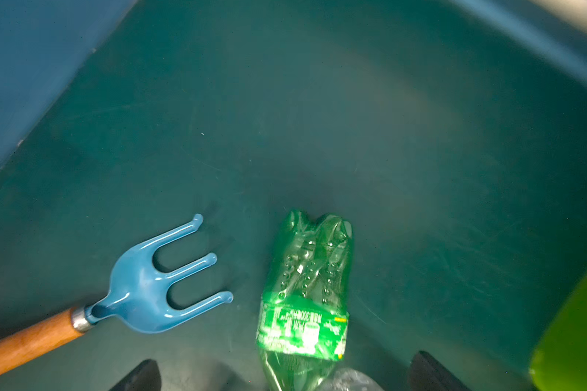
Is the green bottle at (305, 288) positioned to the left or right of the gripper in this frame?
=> I'm going with right.
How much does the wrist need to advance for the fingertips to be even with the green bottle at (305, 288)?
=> 7.9cm.
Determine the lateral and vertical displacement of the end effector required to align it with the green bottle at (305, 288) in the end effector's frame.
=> Go 1.9cm to the right and 3.1cm down.
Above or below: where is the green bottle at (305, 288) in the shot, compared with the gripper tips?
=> The green bottle at (305, 288) appears above the gripper tips in the shot.
